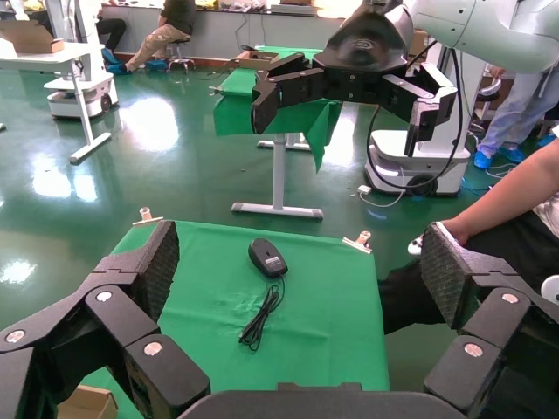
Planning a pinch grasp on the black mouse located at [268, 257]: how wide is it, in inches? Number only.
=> 2.5
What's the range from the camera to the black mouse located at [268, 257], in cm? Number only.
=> 83.1
